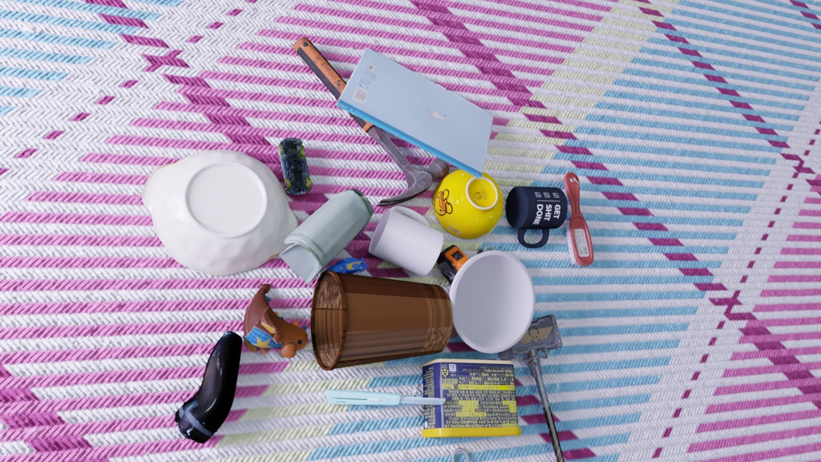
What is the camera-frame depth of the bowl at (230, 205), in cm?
81.7
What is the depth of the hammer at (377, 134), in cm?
94.4
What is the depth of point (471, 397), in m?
0.818
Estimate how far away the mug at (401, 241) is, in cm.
90.3
